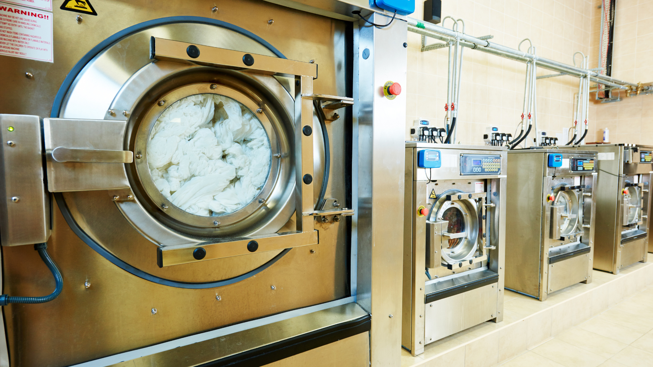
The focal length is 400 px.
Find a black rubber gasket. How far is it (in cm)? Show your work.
Position in the image: (56, 114)
Endpoints: (142, 22), (156, 283)
Size in the image = √((156 − 142)² + (283 − 22)²) = 261 px
Real size ≈ 81.5 cm
Depth = focal length × real size / size in the image = 400 × 81.5 / 261 = 124.9 cm
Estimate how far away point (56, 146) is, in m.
1.133
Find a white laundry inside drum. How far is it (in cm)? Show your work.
Position in the image: (208, 155)
Endpoints: (158, 118), (259, 191)
Size in the image = √((259 − 158)² + (191 − 118)²) = 125 px
Real size ≈ 44.9 cm
Depth = focal length × real size / size in the image = 400 × 44.9 / 125 = 143.7 cm
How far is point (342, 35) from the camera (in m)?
1.664
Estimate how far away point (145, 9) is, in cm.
129.0
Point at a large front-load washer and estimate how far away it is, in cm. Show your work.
Position in the image: (452, 240)
Endpoints: (440, 337), (460, 145)
Size in the image = √((460 − 440)² + (337 − 145)²) = 193 px
Real size ≈ 106.3 cm
Depth = focal length × real size / size in the image = 400 × 106.3 / 193 = 220.3 cm
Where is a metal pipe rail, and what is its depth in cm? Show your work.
Position in the image: (511, 52)
Endpoints: (408, 23), (636, 85)
Size in the image = √((636 − 408)² + (85 − 23)²) = 236 px
Real size ≈ 172.3 cm
Depth = focal length × real size / size in the image = 400 × 172.3 / 236 = 292.0 cm
